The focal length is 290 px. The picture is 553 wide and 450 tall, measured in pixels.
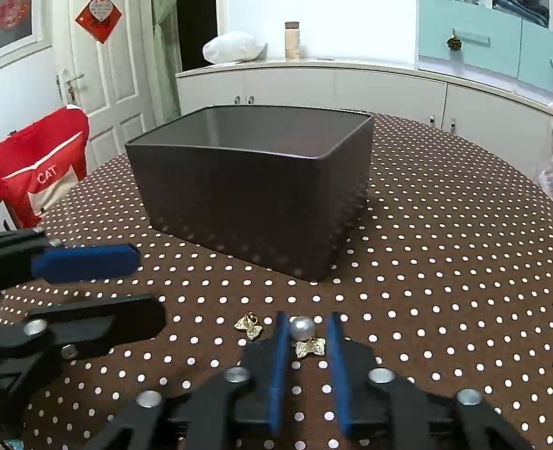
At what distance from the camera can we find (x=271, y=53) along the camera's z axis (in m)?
1.390

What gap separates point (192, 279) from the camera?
0.516ft

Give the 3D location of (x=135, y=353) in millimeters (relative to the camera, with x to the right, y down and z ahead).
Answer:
(-70, 60, 118)

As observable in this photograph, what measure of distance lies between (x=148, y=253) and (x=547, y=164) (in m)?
1.092

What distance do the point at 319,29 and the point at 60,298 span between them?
59.13 inches

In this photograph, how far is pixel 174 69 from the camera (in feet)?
7.123

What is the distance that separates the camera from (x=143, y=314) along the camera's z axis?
0.084 meters

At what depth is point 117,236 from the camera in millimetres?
202

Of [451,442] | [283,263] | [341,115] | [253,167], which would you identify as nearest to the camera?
[451,442]

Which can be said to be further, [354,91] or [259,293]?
[354,91]

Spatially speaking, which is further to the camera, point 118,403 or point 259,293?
point 259,293

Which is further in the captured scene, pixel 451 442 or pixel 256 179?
pixel 256 179

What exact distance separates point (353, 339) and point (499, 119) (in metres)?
0.941

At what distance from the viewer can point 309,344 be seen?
0.385ft

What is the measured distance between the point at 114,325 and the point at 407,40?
1441 mm

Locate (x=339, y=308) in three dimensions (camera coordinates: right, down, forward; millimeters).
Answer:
(30, 40, 132)

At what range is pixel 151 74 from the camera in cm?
193.8

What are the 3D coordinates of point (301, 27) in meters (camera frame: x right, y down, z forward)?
(0.097, -1.020, 1.229)

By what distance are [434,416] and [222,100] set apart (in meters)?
1.268

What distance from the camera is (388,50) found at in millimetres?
1100

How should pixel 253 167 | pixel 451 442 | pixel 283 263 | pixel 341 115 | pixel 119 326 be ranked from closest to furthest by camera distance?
pixel 451 442 → pixel 119 326 → pixel 253 167 → pixel 283 263 → pixel 341 115

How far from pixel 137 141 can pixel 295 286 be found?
0.144m

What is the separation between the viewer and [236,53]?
1.276 meters
